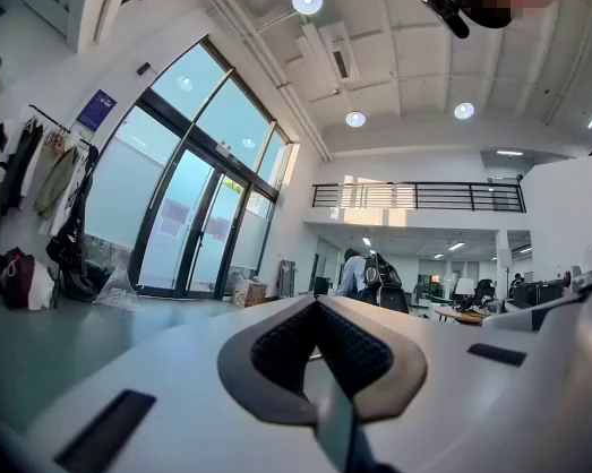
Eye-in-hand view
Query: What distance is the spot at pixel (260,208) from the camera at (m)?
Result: About 4.23 m.
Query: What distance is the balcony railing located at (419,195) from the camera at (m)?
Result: About 3.97 m.
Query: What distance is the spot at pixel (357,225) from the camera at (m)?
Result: About 4.69 m.
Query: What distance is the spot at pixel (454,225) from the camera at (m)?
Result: About 3.32 m.
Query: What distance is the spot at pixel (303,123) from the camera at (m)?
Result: About 4.33 m.
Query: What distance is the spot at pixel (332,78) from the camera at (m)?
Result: About 3.10 m.
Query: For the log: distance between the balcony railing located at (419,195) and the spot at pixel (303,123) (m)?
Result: About 3.91 m.
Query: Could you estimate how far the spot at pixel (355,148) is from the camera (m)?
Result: About 5.04 m.
